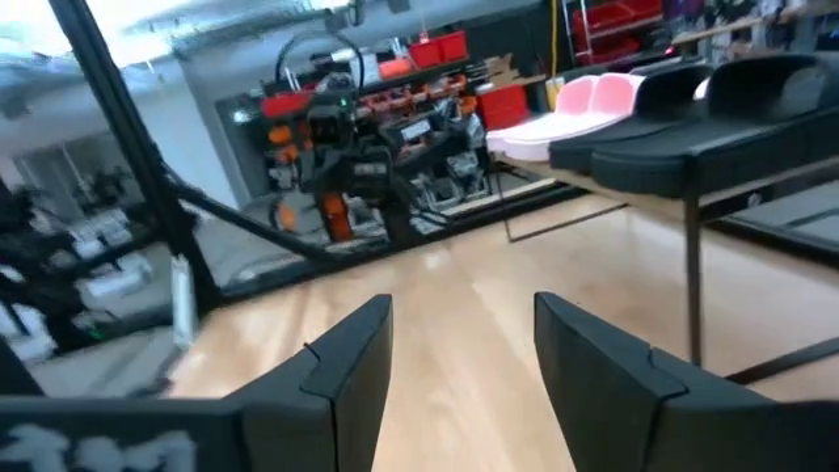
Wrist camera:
Distance from the fingertips to the black slide near (669, 109): 40 centimetres.
